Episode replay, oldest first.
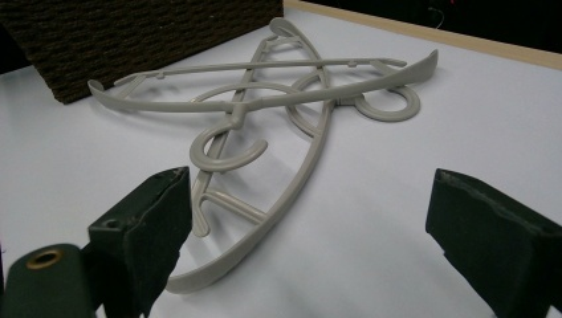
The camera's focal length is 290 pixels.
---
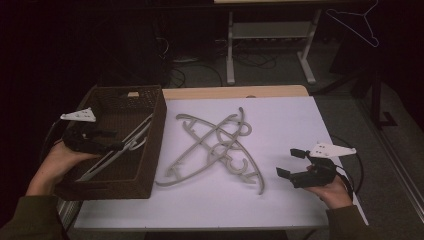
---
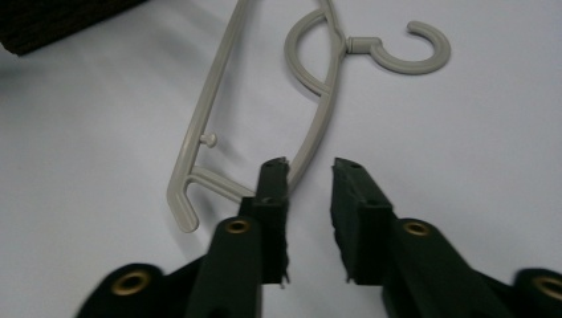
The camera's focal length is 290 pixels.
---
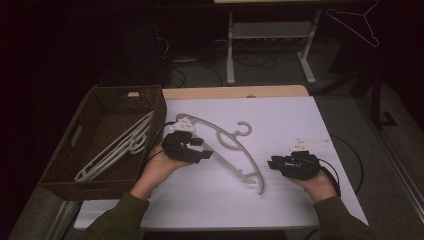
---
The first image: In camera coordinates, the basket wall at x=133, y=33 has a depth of 14.8 inches.
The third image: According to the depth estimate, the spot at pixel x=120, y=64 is 11.1 inches from the camera.
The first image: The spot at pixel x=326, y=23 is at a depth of 18.7 inches.
